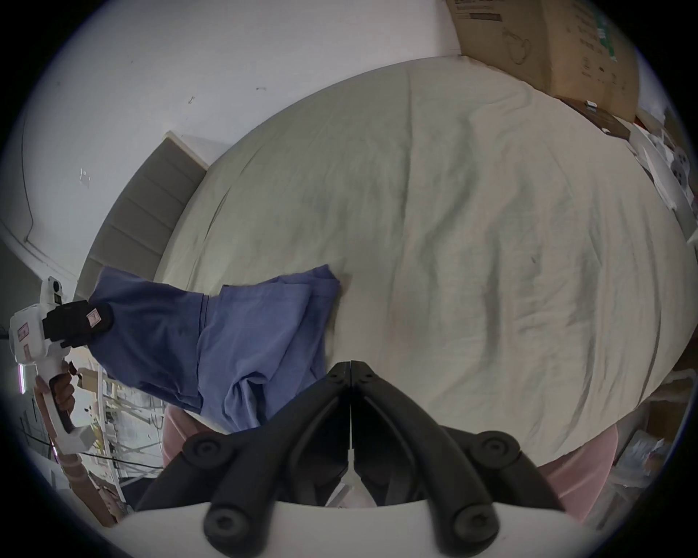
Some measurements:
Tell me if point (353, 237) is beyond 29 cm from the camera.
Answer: no
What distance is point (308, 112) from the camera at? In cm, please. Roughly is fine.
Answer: about 53 cm
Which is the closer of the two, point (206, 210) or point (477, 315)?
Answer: point (477, 315)
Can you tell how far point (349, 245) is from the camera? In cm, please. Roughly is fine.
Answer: about 22 cm
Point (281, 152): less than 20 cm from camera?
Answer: no
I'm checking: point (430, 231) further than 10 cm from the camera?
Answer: yes
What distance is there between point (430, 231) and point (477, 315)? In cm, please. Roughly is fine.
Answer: about 9 cm
